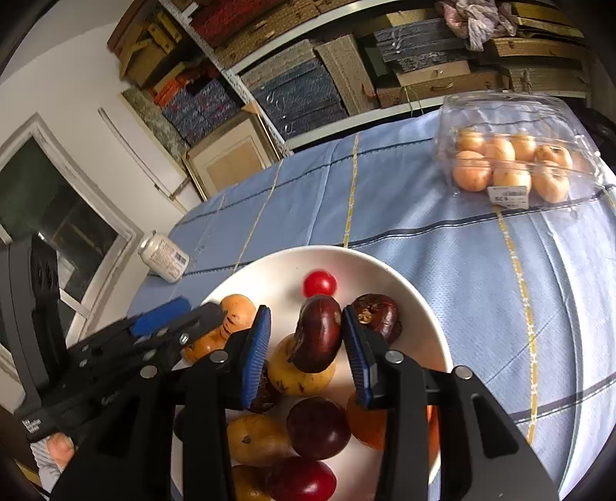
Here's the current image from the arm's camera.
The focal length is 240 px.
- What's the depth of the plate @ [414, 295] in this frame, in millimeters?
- roughly 129 millimeters
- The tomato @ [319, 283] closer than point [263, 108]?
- yes
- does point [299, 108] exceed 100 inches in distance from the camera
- no
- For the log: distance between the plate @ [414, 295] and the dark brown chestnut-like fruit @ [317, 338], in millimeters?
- roughly 66 millimeters
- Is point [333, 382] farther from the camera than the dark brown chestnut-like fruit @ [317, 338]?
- yes
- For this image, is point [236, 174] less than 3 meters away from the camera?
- yes
